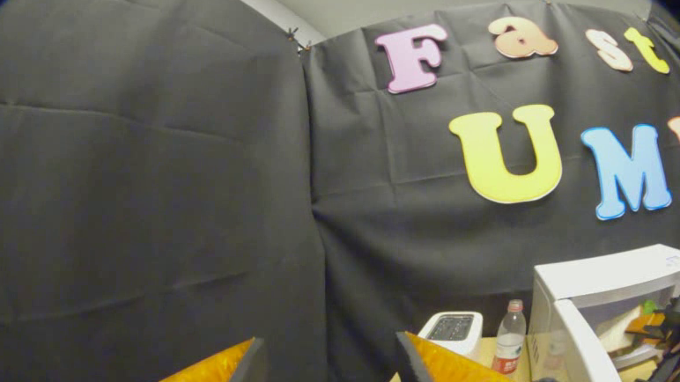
**Can you tell me which is farther away, the spot at pixel (207,23) or the spot at pixel (270,77)? Answer in a sentence.**
The spot at pixel (270,77) is further.

**How far away does the spot at pixel (539,152) sit from the point where this was shot, in mm? Answer in a sentence.**
That's 675 mm.

**What distance is the spot at pixel (388,339) from the camera at, in mm? Answer in a sentence.**
The spot at pixel (388,339) sits about 816 mm away.

**So how far away from us is the spot at pixel (492,128) in this picture, in mm? Tell me briefly.**
760 mm or so.

**Camera-to-spot at pixel (513,325) range, in mm? Answer in a sentence.**
That's 442 mm.

**What's the distance between the spot at pixel (537,76) and the spot at pixel (513,325), in mm? Tell me briefly.**
Roughly 861 mm.

**Give me the direct distance from the spot at pixel (270,77) to the spot at pixel (207,23). In mm, please. Tell me briefly.**
Around 344 mm, point to point.

**Find the depth of the spot at pixel (537,76). In mm, please. Tell me briefly.**
Looks like 704 mm.

